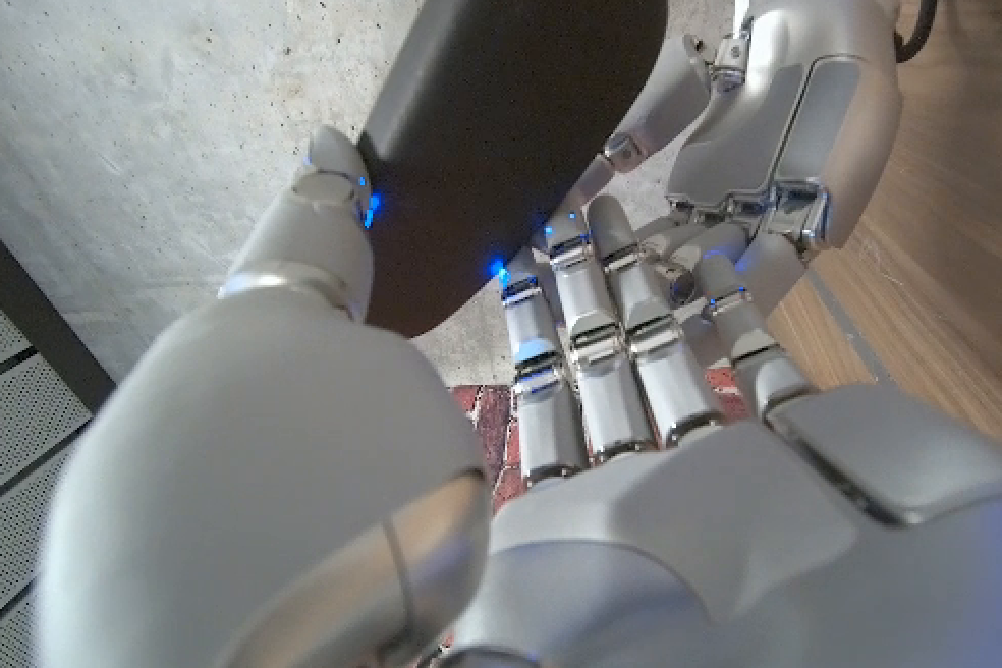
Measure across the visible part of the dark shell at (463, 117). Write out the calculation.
True span: about 5.2 cm
Edges: (387, 79), (578, 175)
Apparent span = sqrt((578 - 387)^2 + (175 - 79)^2) = 214 px
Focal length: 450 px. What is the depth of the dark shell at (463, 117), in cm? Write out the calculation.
Distance = focal length * true span / apparent span = 450 * 5.2 / 214 = 10.9 cm
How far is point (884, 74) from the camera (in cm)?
16.0
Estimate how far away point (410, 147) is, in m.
0.108
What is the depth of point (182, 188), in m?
1.156
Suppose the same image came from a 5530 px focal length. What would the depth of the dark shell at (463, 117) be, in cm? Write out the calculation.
Distance = focal length * true span / apparent span = 5530 * 5.2 / 214 = 134.4 cm
